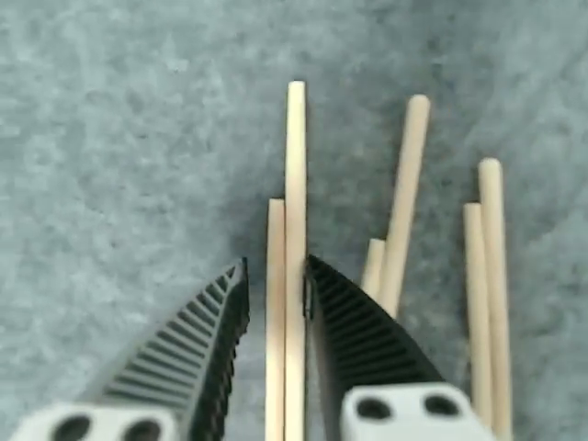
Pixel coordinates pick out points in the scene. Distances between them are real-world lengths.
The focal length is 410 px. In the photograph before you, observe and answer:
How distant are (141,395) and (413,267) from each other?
0.08 m

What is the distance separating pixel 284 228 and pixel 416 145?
0.04 metres

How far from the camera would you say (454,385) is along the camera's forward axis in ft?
0.43

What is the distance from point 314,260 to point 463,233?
4.7cm

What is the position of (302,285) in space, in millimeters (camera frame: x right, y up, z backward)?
(3, -18, -125)

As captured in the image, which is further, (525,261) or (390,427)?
(525,261)

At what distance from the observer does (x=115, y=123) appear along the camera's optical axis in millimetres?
119

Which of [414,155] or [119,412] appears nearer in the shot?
[119,412]

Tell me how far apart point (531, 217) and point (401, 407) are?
83 mm

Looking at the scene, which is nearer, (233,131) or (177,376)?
(177,376)

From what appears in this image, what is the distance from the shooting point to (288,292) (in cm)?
12.6

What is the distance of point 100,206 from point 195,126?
0.04m

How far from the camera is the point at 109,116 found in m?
0.12

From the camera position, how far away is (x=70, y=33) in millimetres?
115

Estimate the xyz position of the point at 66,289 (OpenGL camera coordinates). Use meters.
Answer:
(-0.068, -0.019, -0.126)

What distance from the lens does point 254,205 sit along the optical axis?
0.12 meters

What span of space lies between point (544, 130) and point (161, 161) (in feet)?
0.37

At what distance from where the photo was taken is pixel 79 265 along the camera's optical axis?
0.409ft

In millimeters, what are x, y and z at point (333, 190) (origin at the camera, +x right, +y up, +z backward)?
(12, 10, -122)

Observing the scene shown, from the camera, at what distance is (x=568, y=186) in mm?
124

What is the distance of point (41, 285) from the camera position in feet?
0.41
